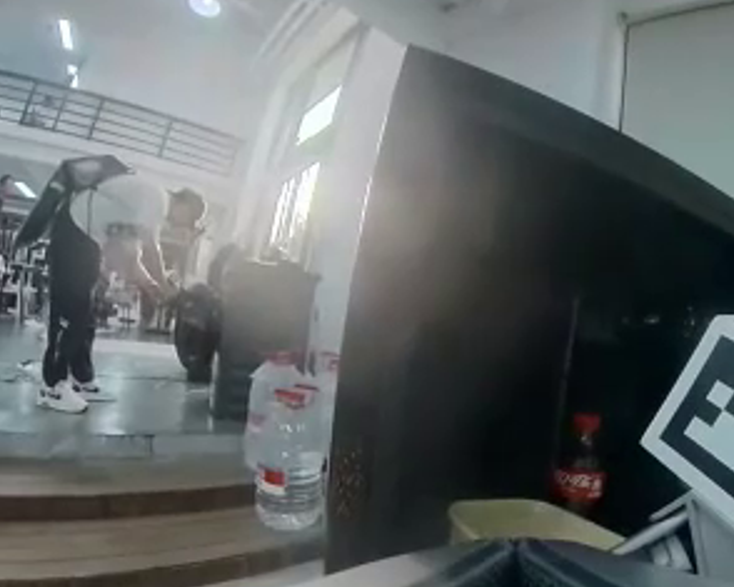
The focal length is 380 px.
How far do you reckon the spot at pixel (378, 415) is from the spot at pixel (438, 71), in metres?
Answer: 0.196 metres
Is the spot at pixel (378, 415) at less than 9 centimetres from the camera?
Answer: No
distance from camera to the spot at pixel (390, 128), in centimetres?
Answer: 20.6 centimetres
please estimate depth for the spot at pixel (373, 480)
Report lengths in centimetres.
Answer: 18.4 centimetres
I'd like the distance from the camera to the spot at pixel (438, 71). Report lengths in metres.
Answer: 0.213 metres
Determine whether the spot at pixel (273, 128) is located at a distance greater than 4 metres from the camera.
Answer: Yes
